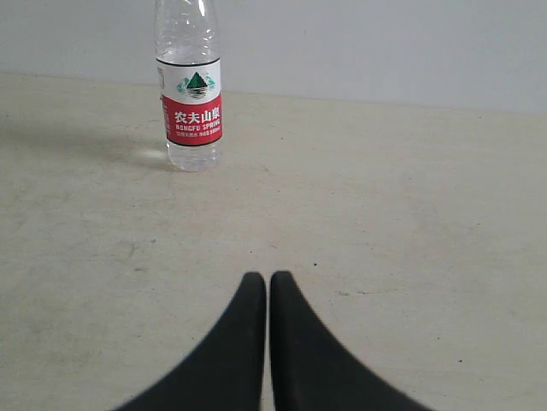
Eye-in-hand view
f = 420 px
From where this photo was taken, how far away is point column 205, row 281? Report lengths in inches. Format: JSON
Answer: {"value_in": 13.7}
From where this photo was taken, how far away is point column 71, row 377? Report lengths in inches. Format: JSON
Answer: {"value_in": 11.0}
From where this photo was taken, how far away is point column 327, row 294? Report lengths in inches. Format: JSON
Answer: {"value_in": 13.4}
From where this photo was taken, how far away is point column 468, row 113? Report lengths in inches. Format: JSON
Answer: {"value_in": 25.2}
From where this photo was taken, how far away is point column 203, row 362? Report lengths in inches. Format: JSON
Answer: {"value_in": 2.9}
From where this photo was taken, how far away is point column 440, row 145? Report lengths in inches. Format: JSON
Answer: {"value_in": 21.8}
